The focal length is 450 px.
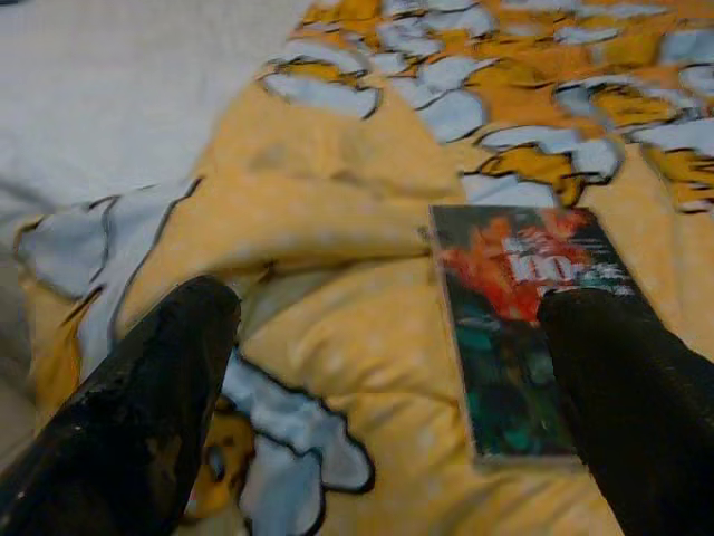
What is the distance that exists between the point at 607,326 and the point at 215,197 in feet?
0.920

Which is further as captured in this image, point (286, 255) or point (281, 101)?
point (281, 101)

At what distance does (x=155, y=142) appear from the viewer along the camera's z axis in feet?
1.621

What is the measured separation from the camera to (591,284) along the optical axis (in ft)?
1.032

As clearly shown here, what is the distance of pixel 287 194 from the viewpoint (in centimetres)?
31.6

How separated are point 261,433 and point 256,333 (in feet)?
0.210

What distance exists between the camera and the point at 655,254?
34.0 centimetres

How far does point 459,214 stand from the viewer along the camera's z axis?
0.359 meters

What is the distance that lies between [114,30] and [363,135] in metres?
0.642

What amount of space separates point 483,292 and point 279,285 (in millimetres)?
138

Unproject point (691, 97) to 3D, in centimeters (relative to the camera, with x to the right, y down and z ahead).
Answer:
(43.3, -21.7, 58.2)

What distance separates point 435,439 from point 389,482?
3.8 centimetres

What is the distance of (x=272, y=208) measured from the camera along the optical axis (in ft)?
0.991

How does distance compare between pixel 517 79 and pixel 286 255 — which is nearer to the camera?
pixel 286 255

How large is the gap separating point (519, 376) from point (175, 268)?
0.212 meters

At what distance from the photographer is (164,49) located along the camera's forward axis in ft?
2.393

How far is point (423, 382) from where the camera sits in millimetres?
258

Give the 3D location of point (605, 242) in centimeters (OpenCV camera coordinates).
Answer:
(19.2, -1.8, 34.6)

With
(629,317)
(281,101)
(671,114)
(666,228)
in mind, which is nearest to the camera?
(629,317)

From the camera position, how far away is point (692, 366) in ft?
0.215

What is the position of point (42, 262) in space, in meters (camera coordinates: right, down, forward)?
(-0.256, -0.003, 0.372)

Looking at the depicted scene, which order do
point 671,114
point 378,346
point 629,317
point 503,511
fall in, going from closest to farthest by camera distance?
point 629,317 → point 503,511 → point 378,346 → point 671,114

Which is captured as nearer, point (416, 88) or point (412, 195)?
point (412, 195)
